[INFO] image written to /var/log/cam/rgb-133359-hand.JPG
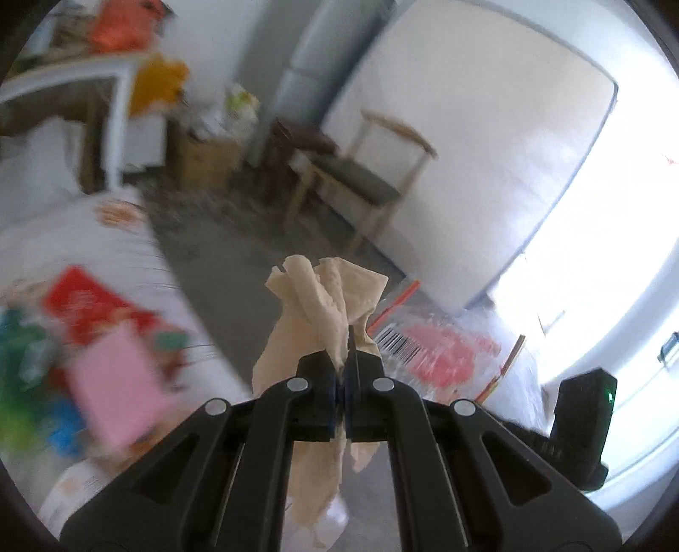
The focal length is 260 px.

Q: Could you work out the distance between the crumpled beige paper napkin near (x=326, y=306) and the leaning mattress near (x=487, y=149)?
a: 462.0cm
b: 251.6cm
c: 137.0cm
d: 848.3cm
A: c
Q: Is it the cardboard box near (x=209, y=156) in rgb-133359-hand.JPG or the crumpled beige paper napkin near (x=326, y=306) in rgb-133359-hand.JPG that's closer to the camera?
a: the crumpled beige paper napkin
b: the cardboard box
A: a
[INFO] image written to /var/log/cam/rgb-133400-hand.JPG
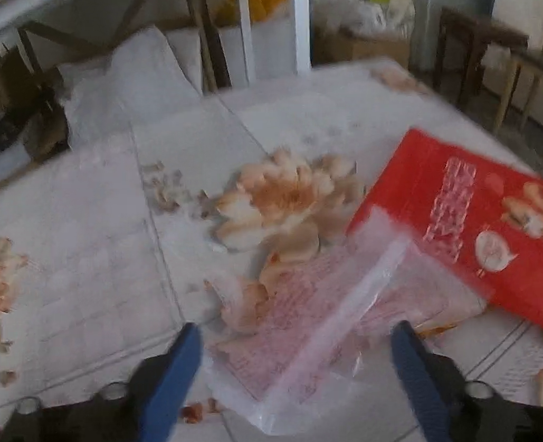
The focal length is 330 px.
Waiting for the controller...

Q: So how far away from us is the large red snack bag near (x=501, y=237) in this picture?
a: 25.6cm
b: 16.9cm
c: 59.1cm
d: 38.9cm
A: b
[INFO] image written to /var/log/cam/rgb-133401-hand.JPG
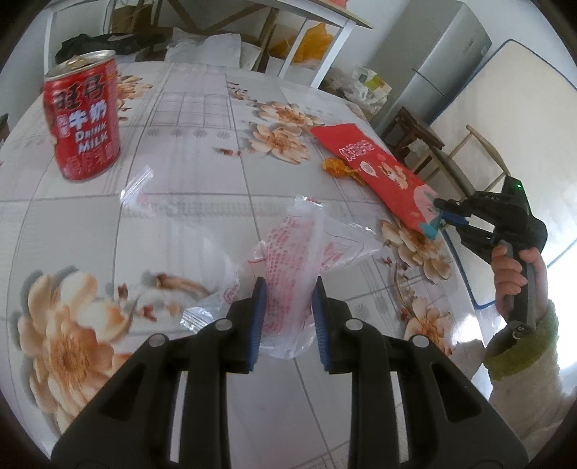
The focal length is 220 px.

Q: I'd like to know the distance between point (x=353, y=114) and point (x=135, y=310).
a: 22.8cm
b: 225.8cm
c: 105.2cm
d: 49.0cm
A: d
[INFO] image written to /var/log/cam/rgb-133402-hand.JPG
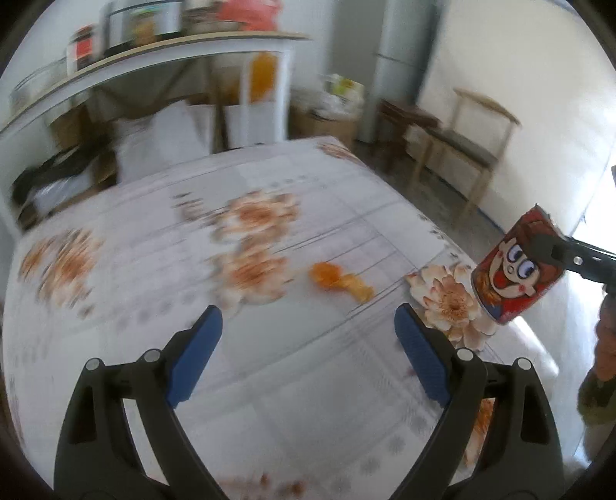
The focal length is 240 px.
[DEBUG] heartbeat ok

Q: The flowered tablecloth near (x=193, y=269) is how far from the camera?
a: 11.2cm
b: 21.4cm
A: b
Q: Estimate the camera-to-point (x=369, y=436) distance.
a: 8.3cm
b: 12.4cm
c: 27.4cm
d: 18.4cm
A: b
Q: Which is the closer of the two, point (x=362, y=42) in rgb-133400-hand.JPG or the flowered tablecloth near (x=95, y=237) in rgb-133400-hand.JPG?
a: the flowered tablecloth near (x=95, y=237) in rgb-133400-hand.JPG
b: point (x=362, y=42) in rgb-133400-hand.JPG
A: a
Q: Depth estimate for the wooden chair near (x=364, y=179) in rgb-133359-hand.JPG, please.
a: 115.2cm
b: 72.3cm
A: a
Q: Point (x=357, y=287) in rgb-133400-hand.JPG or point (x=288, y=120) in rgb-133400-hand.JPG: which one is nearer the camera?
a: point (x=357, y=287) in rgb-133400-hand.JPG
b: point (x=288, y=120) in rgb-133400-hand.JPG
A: a
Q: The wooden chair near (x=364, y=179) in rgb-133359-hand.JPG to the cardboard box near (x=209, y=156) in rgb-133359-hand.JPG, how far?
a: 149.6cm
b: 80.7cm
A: b
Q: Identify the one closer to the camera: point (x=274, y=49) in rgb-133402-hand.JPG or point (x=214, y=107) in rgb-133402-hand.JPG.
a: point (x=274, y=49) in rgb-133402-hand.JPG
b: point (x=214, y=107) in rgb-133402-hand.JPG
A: a
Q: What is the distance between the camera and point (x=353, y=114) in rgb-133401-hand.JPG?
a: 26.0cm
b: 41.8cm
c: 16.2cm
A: b
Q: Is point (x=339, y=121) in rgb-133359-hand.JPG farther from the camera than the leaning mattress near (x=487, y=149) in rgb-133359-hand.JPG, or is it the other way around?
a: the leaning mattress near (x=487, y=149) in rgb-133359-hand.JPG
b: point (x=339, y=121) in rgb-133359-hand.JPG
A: b
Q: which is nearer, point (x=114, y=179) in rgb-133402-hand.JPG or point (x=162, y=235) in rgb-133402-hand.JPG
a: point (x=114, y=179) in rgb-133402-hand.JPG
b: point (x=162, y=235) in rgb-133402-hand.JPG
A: b
